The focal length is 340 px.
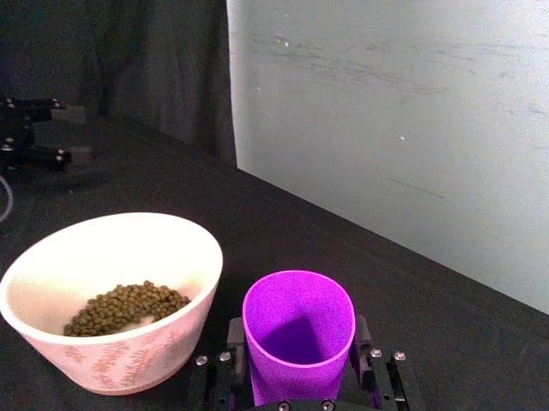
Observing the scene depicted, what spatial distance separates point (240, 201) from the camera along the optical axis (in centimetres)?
47.2

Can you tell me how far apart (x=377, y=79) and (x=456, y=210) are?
29.3cm

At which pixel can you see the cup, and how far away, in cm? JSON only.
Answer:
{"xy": [298, 330], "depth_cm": 17.4}

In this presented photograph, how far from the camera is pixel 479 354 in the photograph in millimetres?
288

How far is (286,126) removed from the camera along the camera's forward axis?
85.4cm

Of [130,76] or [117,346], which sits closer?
[117,346]

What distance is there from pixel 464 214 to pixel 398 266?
1.097 ft

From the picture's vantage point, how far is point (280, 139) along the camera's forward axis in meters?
0.882

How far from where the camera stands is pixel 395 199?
0.713 m

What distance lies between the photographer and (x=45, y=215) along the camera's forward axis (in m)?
0.422

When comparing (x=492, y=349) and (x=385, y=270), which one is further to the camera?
(x=385, y=270)

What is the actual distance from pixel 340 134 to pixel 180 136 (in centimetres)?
43.3

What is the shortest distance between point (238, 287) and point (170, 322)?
167mm

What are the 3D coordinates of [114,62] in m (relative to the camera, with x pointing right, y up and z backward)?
(-0.370, 0.335, -0.777)

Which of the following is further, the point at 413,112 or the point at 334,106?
the point at 334,106

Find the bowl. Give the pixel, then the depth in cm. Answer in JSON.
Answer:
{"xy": [52, 342], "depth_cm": 16.8}

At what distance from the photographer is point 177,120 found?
901mm

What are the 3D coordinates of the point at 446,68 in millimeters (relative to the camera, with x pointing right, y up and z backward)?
(293, 235, -568)

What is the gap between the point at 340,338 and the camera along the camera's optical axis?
16.1 centimetres
